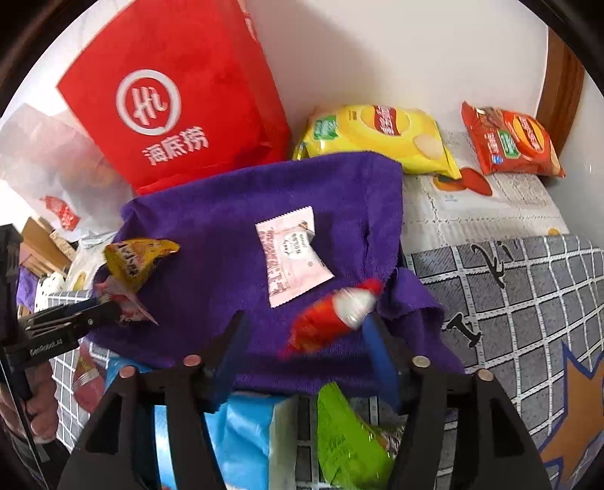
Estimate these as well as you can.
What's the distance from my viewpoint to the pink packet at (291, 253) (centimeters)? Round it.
roughly 18 centimeters
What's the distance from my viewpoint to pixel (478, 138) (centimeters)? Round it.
roughly 22 centimeters
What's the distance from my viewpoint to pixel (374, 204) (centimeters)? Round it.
roughly 18 centimeters
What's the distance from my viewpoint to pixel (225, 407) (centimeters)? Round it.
roughly 10 centimeters
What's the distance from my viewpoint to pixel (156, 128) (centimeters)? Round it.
roughly 19 centimeters
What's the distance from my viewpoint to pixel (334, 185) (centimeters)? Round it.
roughly 23 centimeters
